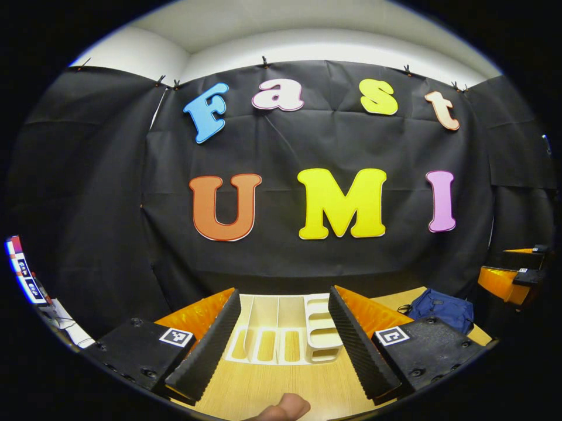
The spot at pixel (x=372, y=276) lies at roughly 23 inches from the camera.
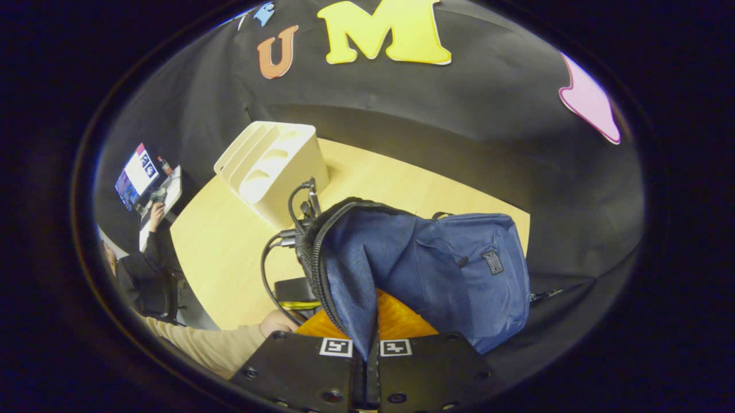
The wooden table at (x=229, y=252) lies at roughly 18 inches from the camera.
